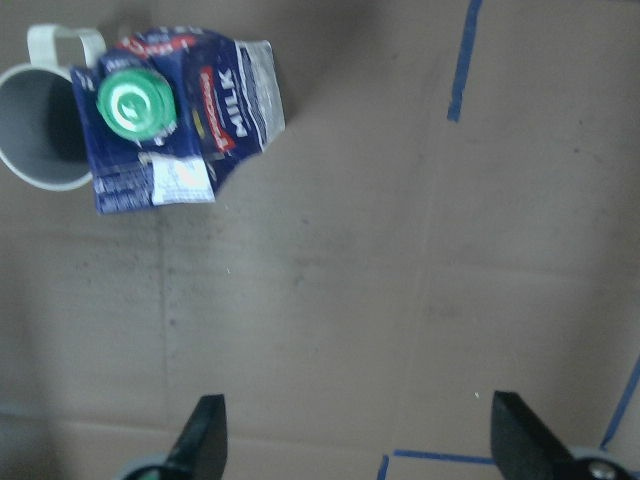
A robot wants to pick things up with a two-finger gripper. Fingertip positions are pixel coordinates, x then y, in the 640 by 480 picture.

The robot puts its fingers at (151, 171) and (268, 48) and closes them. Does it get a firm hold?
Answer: No

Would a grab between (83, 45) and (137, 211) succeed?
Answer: Yes

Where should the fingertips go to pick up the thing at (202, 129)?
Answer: [[164, 22], [190, 203]]

